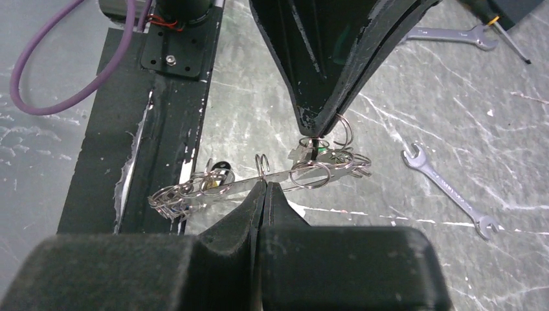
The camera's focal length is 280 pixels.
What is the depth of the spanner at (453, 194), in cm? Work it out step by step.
Physical span ≈ 14.1 cm
Edges: (413, 156), (487, 227)
Span in the image = √((487 - 413)² + (227 - 156)²) = 103 px
Depth = focal length · physical span / span in the image = 280 · 14.1 / 103 = 38.3 cm
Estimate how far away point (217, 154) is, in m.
0.334
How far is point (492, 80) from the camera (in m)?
0.464
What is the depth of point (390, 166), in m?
0.380
